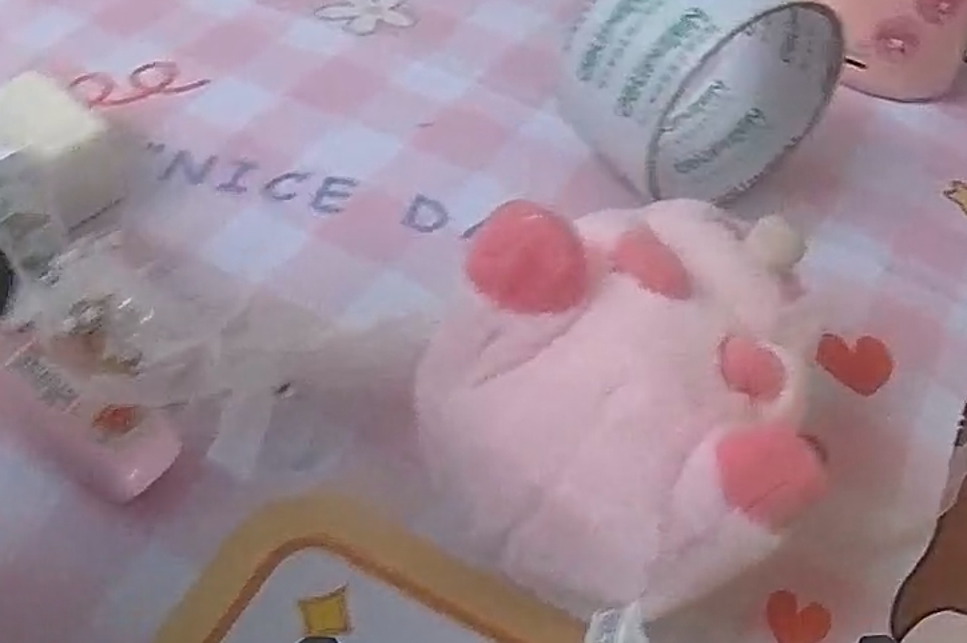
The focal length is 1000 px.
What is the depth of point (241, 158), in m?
0.304
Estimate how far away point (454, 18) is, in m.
0.369
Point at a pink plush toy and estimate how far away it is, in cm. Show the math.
Position in the image: (613, 386)
Edges: (619, 211), (622, 608)
Apparent span = √((622 − 619)² + (608 − 211)²) = 397 px
Actual span ≈ 8.0 cm
Depth = focal length × actual span / apparent span = 1000 × 8.0 / 397 = 20.2 cm
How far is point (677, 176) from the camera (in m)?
0.314
